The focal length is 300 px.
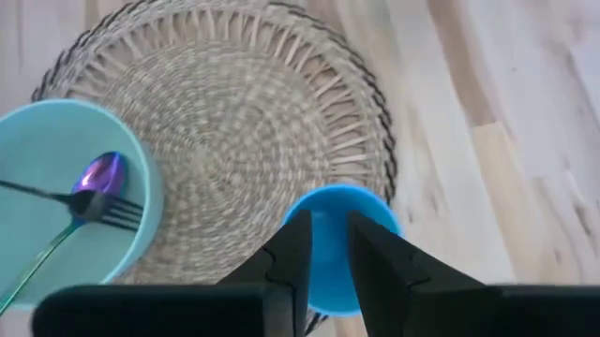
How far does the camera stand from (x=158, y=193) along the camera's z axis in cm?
23.9

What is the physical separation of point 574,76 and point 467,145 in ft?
0.451

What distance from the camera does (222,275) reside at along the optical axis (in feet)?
0.880

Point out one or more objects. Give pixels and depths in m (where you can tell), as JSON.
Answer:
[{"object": "purple-headed spoon", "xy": [101, 175], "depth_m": 0.262}, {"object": "dark fork", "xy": [118, 215], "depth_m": 0.267}, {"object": "small round blue cup", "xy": [330, 245]}]

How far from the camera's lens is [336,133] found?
0.956 ft

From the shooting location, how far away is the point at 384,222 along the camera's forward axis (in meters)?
0.187

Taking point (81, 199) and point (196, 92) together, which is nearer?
point (81, 199)

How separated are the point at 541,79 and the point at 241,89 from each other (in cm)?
30.3

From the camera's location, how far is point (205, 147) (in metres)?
0.290

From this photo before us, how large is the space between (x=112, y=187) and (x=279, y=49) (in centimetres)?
20.4

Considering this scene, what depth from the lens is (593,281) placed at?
269mm

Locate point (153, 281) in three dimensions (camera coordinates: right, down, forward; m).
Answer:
(-0.131, 0.100, 0.269)

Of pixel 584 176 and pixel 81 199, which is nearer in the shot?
pixel 81 199

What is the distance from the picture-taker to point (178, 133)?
29.2 cm

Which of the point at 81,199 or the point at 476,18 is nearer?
the point at 81,199

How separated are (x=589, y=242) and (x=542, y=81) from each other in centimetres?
16.0

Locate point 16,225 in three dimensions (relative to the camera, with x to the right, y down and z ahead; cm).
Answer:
(-24.0, 4.6, 25.3)

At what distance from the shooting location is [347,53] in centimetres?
30.7
